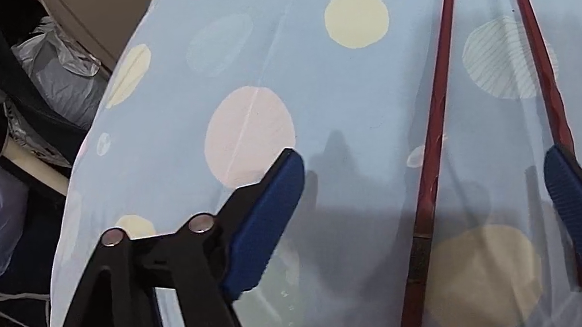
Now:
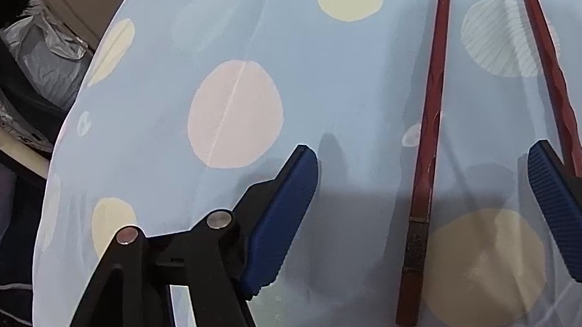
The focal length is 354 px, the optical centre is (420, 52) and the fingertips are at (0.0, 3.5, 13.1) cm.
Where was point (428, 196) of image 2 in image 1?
[431, 213]
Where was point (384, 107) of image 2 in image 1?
[389, 130]
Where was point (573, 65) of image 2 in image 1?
[571, 86]
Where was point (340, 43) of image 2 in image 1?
[347, 69]
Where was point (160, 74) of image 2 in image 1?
[177, 98]
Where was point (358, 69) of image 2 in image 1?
[364, 94]
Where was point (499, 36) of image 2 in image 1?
[499, 60]
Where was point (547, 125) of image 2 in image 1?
[545, 144]
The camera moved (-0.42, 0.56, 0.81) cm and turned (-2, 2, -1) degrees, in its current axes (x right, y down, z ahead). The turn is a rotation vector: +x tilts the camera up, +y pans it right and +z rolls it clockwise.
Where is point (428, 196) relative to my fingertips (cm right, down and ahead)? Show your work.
Match in image 1: (431, 213)
Lens distortion: noticeable, but triangulation still works here
Corrected for the turn = (431, 213) rotated by (2, -2, 1) degrees = (416, 198)
Disparity in x = 416 − 428 = -12 px
Pixels from centre = 416 − 420 = -4 px
Depth = (focal length × move right − pixels from centre × move ahead) ÷ disparity = (354 × (-0.42) − (-4) × 0.81) ÷ (-12) = (-148.68 − (-3.24)) ÷ (-12) = -145.44 ÷ (-12) = 12.1 cm
Right of the camera ≈ 0.3 cm
Down from the camera ≈ 5.3 cm
From the fingertips = (right, down, depth) − fingertips = (0.3, 5.3, 12.1) − (0.0, 3.5, 13.1) = (0.3, 1.8, -1.0) cm
Is that point where the fingertips would close? maybe
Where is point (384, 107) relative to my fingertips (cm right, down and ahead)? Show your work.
Match in image 1: (389, 130)
Lens distortion: small
Corrected for the turn = (389, 130) rotated by (2, -2, 1) degrees = (376, 117)
Disparity in y = 117 − 107 = 10 px
Pixels from centre = 117 − 52 = 65 px
Depth = (focal length × move down − pixels from centre × move ahead) ÷ disparity = (354 × 0.56 − 65 × 0.81) ÷ 10 = (198.24 − 52.65) ÷ 10 = 145.59 ÷ 10 = 14.6 cm
Right of the camera = (x − centre x) × depth ÷ focal length = (384 − 420) × 14.6 ÷ 354 = -1.5 cm
Down from the camera = (y − centre y) × depth ÷ focal length = (107 − 52) × 14.6 ÷ 354 = 2.3 cm
From the fingertips = (right, down, depth) − fingertips = (-1.5, 2.3, 14.6) − (0.0, 3.5, 13.1) = (-1.5, -1.2, 1.5) cm
Is that point where the fingertips would close? no
